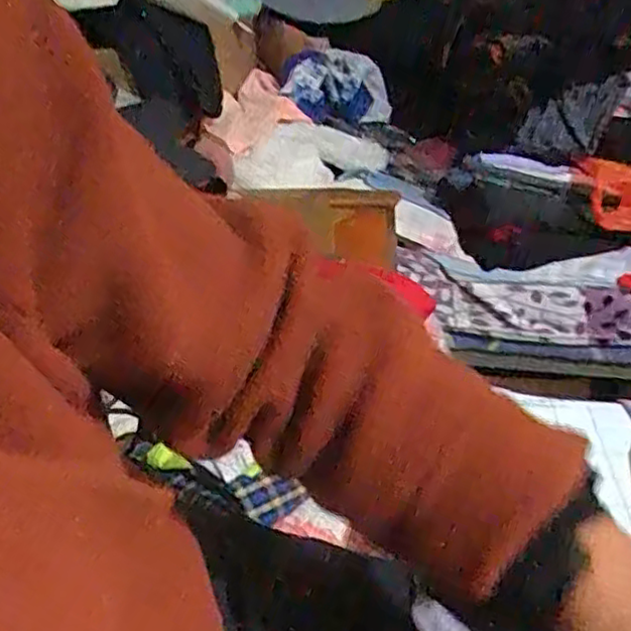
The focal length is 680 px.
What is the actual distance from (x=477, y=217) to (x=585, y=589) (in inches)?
44.00

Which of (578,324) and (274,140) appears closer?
(578,324)

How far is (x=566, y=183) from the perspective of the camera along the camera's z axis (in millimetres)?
1177

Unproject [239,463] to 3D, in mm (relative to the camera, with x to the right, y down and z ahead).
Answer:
(-67, 131, 603)

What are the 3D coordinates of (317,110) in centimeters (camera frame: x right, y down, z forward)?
(0.3, -47.1, 156.4)

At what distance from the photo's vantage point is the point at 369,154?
4.503ft

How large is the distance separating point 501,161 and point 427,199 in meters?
0.200

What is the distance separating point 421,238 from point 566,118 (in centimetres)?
33.9

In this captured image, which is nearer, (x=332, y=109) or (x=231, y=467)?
(x=231, y=467)

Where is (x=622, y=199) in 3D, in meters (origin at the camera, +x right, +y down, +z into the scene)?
(0.516, -0.196, 1.147)

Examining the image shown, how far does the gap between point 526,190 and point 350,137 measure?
36.9cm

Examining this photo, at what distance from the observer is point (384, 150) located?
53.34 inches

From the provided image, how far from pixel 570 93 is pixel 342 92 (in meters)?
0.510

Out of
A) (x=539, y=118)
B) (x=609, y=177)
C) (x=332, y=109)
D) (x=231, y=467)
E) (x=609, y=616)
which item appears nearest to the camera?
(x=609, y=616)

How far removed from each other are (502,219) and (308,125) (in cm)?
40.0

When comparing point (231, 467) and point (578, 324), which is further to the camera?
point (578, 324)

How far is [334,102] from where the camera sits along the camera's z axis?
5.140 ft

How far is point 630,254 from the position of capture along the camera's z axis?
112.4cm

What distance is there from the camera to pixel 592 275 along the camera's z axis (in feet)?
3.665

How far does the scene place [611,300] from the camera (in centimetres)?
111.8

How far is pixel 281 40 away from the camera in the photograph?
1363 mm

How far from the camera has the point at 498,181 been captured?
1198 mm

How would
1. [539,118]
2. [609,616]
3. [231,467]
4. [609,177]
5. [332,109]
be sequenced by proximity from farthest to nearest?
[332,109], [539,118], [609,177], [231,467], [609,616]
